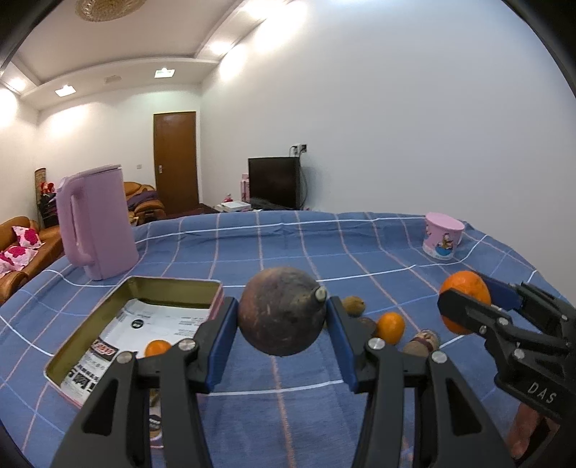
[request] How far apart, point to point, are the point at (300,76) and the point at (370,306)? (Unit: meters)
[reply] About 1.94 m
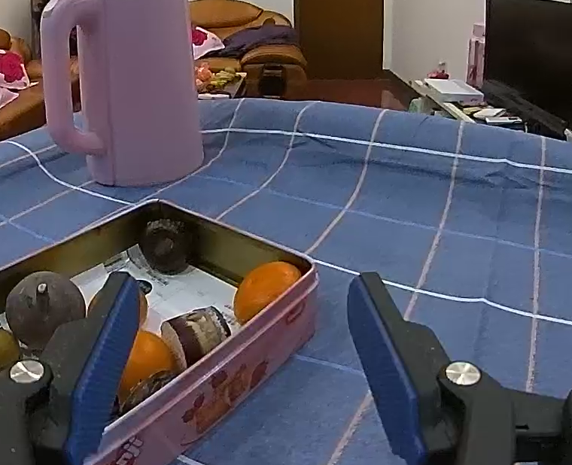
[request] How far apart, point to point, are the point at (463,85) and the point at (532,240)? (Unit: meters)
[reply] About 2.03 m
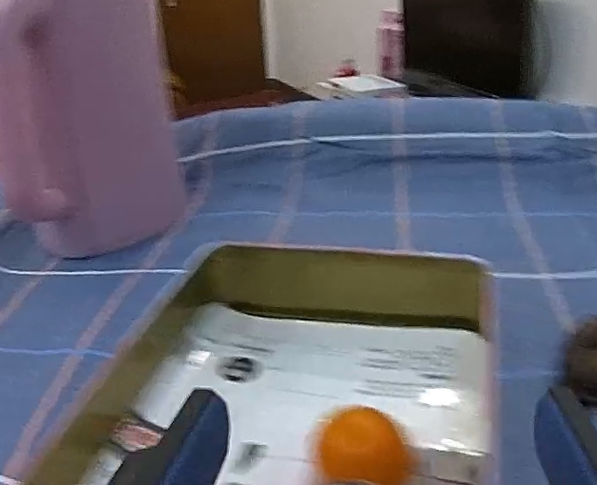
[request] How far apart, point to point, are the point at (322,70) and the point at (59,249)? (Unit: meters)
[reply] About 3.31 m
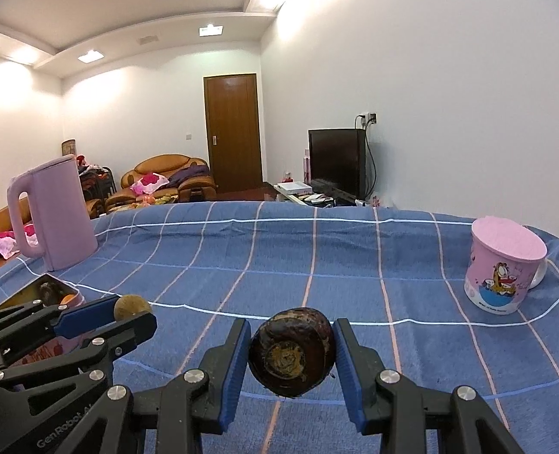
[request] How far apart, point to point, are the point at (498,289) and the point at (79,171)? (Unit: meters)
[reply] About 4.49 m
